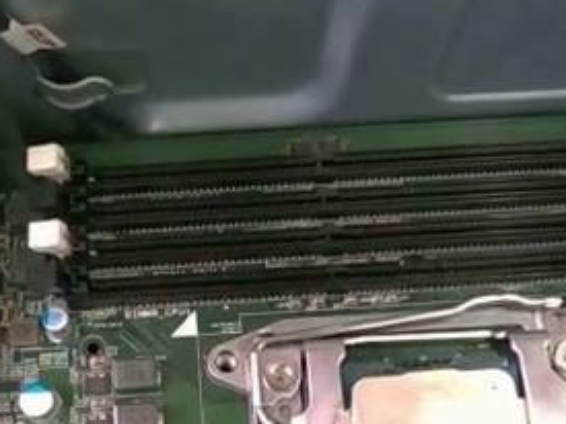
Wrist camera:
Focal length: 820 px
i need the depth for the point at x=52, y=83
roughly 0.194 m
Report the depth value at the point at x=229, y=204.
roughly 0.210 m
So how far away from us is the point at x=64, y=200 in this picture?
roughly 0.192 m
Camera distance of the point at x=441, y=373?
roughly 0.191 m
